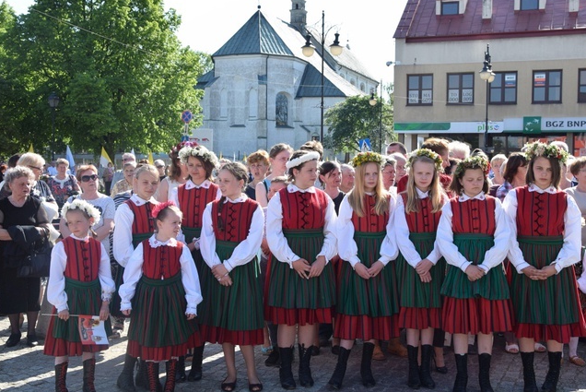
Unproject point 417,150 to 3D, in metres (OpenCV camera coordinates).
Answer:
(1.15, -0.42, 6.06)

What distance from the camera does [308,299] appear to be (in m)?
5.90

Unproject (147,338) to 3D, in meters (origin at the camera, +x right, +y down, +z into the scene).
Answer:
(-1.20, 1.17, 5.46)

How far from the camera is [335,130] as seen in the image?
55014 millimetres

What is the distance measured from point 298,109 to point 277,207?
61.3 metres

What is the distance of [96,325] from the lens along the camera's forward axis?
18.7ft

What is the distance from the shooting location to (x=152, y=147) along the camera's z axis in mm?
38064

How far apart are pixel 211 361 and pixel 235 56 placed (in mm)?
59217

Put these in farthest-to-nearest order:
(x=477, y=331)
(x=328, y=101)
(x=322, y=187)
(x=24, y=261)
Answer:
(x=328, y=101)
(x=322, y=187)
(x=24, y=261)
(x=477, y=331)

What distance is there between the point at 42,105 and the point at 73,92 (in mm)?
3138

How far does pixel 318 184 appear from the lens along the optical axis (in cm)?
982

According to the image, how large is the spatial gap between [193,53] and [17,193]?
34.5 metres

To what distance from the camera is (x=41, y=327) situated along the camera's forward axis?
769cm

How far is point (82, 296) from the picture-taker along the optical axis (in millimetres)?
5762

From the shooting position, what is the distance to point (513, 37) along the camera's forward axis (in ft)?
105

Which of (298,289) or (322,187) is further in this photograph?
(322,187)

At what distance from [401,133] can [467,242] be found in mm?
29121

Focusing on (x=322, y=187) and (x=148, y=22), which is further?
(x=148, y=22)

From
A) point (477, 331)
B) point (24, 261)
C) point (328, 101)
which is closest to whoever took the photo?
point (477, 331)

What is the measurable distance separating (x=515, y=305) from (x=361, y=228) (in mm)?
1525

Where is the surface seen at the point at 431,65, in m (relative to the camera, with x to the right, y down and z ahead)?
(7.02, -6.57, 33.20)

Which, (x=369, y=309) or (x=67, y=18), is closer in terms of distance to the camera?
(x=369, y=309)

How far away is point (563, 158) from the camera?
593cm
